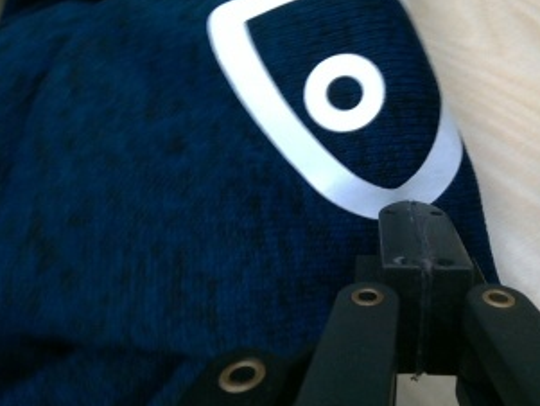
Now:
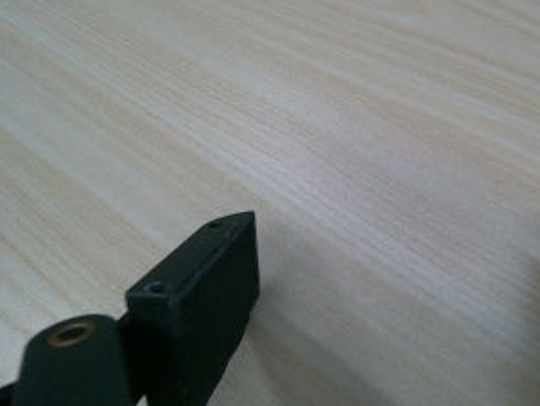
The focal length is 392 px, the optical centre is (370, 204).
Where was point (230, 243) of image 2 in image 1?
on the gripper
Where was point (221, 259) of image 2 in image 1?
on the gripper
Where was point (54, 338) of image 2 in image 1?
on the gripper
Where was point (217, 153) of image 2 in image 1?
hidden
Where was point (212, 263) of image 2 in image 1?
on the gripper
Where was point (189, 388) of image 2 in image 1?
on the gripper
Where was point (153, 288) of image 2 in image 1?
on the gripper
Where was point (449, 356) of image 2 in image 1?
out of view
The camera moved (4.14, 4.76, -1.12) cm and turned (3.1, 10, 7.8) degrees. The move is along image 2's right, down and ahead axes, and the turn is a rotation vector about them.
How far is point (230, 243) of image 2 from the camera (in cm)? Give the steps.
In image 1: it moves with the camera, so can't triangulate
Depth by eye ≈ 7.4 cm
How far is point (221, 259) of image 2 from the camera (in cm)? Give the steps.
In image 1: it moves with the camera, so can't triangulate
Depth by eye ≈ 7.0 cm
